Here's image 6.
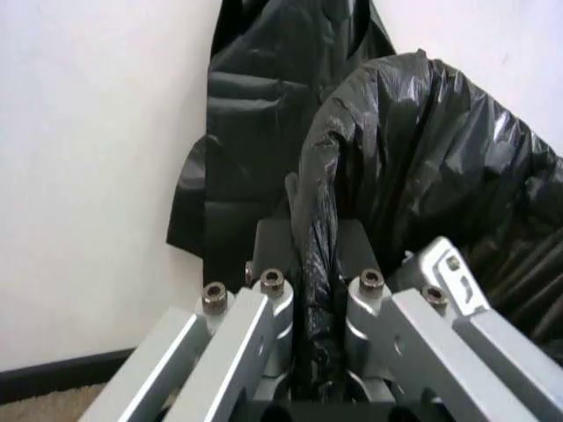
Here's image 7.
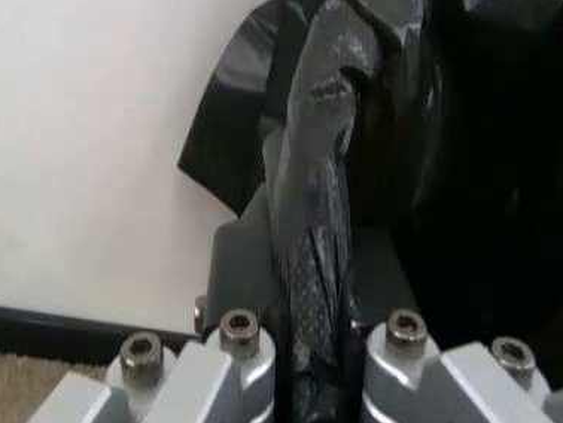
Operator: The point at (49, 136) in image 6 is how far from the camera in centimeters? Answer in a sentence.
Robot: The camera is separated from the point at (49, 136) in image 6 by 31.1 cm.
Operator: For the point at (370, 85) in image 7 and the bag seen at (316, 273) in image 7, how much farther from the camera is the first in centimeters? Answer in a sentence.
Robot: Along the optical axis, the point at (370, 85) in image 7 is offset behind the bag seen at (316, 273) in image 7 by 2.2 cm.
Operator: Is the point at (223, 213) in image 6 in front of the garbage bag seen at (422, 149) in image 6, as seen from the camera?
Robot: No
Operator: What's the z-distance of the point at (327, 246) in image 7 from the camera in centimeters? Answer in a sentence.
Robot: The z-distance from the camera to the point at (327, 246) in image 7 is 10.2 cm.
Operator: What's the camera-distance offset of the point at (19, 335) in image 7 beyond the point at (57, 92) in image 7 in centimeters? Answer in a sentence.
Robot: With the point at (57, 92) in image 7 set to zero depth, the point at (19, 335) in image 7 sits at 11.7 cm.
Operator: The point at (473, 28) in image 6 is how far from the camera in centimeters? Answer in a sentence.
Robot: The distance from the camera to the point at (473, 28) in image 6 is 45.1 cm.
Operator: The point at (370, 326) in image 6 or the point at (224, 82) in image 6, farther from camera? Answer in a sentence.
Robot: Comparing the point at (370, 326) in image 6 with the point at (224, 82) in image 6, the object at greater depth is the point at (224, 82) in image 6.
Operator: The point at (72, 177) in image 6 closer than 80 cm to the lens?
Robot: Yes
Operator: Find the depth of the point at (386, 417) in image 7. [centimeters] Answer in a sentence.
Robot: The point at (386, 417) in image 7 has a depth from the camera of 9.1 cm.
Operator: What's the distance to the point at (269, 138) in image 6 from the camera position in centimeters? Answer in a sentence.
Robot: The camera's distance to the point at (269, 138) in image 6 comes out to 36.9 cm.
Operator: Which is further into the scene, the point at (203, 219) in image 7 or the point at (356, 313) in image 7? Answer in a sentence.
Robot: Between the point at (356, 313) in image 7 and the point at (203, 219) in image 7, the one that lies farther from the camera is the point at (203, 219) in image 7.
